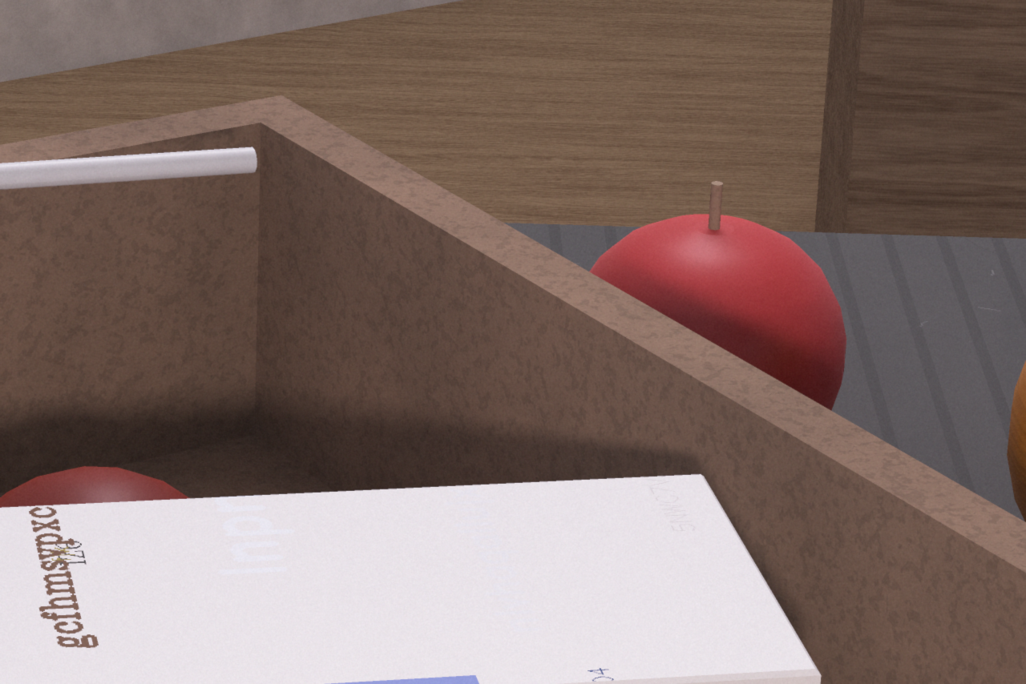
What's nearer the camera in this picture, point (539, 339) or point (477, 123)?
point (539, 339)

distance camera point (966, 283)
96.3 centimeters

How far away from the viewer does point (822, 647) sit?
69.4 centimeters

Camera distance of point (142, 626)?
62.0 centimeters

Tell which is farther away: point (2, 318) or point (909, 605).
point (2, 318)

